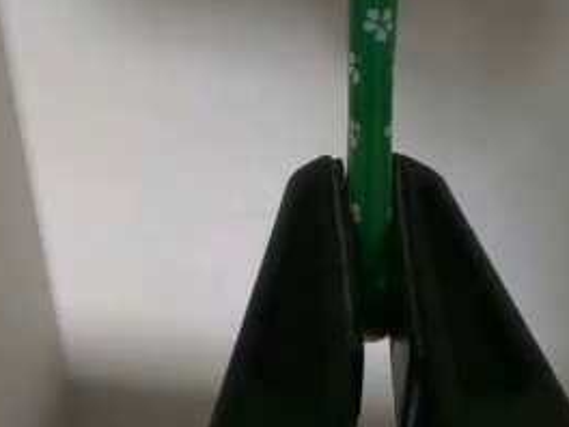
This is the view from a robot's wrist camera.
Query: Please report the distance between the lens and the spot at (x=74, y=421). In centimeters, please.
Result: Roughly 22.5 centimeters from the viewpoint.
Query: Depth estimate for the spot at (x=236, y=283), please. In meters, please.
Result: About 0.201 meters.
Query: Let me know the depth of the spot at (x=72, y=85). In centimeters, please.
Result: Somewhere near 18.2 centimeters.
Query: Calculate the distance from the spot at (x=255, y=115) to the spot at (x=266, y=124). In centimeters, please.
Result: ~0.3 centimeters
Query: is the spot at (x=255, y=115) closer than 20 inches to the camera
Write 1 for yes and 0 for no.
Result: 1
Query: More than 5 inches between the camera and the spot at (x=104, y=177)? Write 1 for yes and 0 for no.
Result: 1
